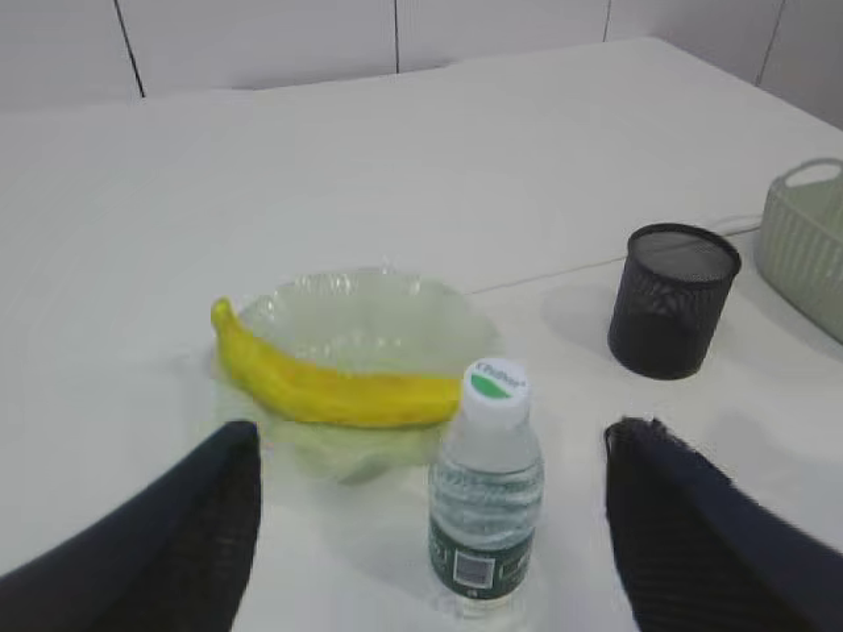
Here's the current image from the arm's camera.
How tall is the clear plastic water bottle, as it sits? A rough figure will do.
Its top is 0.18 m up.

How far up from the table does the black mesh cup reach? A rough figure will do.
It stands 0.10 m high.

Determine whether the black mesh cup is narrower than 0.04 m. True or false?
False

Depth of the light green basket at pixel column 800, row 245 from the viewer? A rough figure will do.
Its depth is about 0.57 m.

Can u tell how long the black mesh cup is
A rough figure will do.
It's 0.13 m long.

